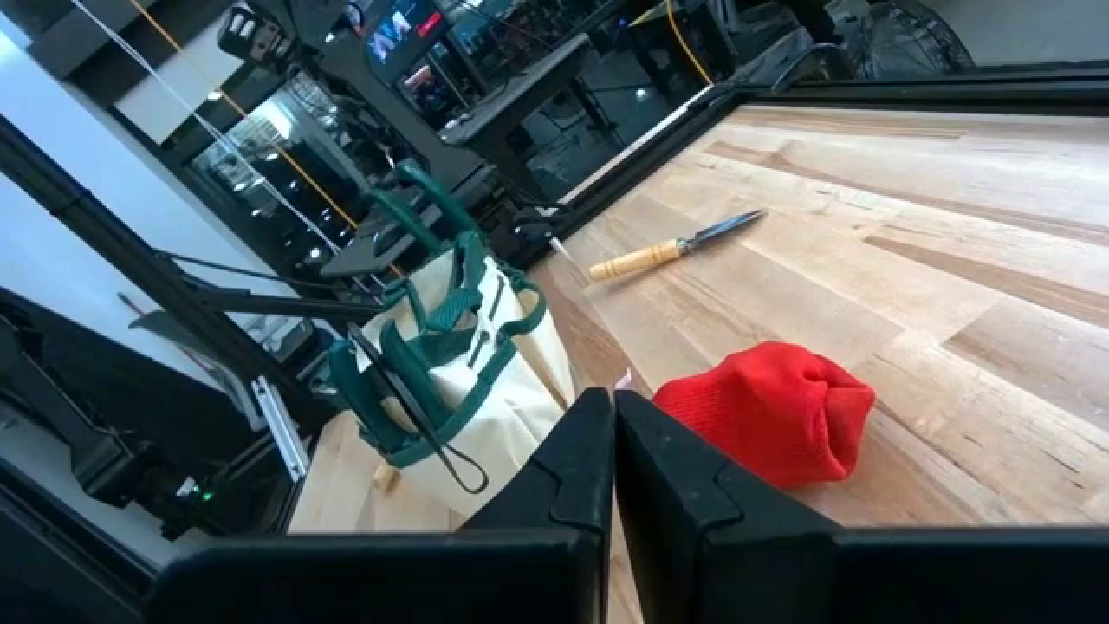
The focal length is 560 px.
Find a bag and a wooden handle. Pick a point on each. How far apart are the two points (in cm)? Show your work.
Bag: pixel (463, 337), depth ~ 32.6 cm
Wooden handle: pixel (652, 257), depth ~ 53.3 cm
Offset in the image plane ~ 15.6 cm
Depth offset = 53.3 - 32.6 = 20.7 cm
Straight-line distance = sqrt(offset in the image plane**2 + depth offset**2) = sqrt(15.6**2 + 20.7**2) = 25.9 cm
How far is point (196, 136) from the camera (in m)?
3.331
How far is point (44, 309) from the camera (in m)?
2.829
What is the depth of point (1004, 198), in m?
0.337
